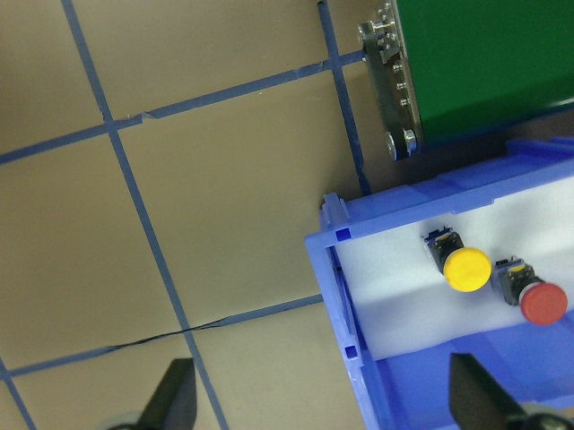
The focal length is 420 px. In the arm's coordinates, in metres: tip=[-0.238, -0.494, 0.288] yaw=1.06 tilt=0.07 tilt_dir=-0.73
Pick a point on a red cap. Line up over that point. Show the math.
Red cap: at (544, 300)
Where the gripper would land: (308, 255)
Gap right in the image ≈ 0.200 m
Gap up in the image ≈ -0.053 m
Image right, in the arm's axes = (cos(yaw), sin(yaw)) = (cos(1.06), sin(1.06)) = (0.489, 0.872)
Image up, in the arm's axes = (-sin(yaw), cos(yaw)) = (-0.872, 0.489)
Move = gap right × image right + gap up × image up = 0.200 × (0.489, 0.872) + (-0.053) × (-0.872, 0.489) = (0.144, 0.148) m
Goal = tip + move = (-0.238, -0.494) + (0.144, 0.148) = (-0.094, -0.346) m
Distance to move = √(0.144² + 0.148²) = 0.206 m
Already lined up (within 0.02 m)? 0.206 ≥ 0.02, so no
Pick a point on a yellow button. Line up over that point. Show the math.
Yellow button: at (467, 269)
Where the gripper would land: (308, 255)
Gap right in the image ≈ 0.130 m
Gap up in the image ≈ -0.022 m
Image right, in the arm's axes = (cos(yaw), sin(yaw)) = (cos(1.06), sin(1.06)) = (0.489, 0.872)
Image up, in the arm's axes = (-sin(yaw), cos(yaw)) = (-0.872, 0.489)
Move = gap right × image right + gap up × image up = 0.130 × (0.489, 0.872) + (-0.022) × (-0.872, 0.489) = (0.083, 0.103) m
Goal = tip + move = (-0.238, -0.494) + (0.083, 0.103) = (-0.155, -0.391) m
Distance to move = √(0.083² + 0.103²) = 0.132 m
Already lined up (within 0.02 m)? 0.132 ≥ 0.02, so no
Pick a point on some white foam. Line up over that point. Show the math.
White foam: at (409, 311)
Where the gripper would land: (308, 255)
Gap right in the image ≈ 0.107 m
Gap up in the image ≈ -0.096 m
Image right, in the arm's axes = (cos(yaw), sin(yaw)) = (cos(1.06), sin(1.06)) = (0.489, 0.872)
Image up, in the arm's axes = (-sin(yaw), cos(yaw)) = (-0.872, 0.489)
Move = gap right × image right + gap up × image up = 0.107 × (0.489, 0.872) + (-0.096) × (-0.872, 0.489) = (0.136, 0.046) m
Goal = tip + move = (-0.238, -0.494) + (0.136, 0.046) = (-0.102, -0.448) m
Distance to move = √(0.136² + 0.046²) = 0.144 m
Already lined up (within 0.02 m)? 0.144 ≥ 0.02, so no
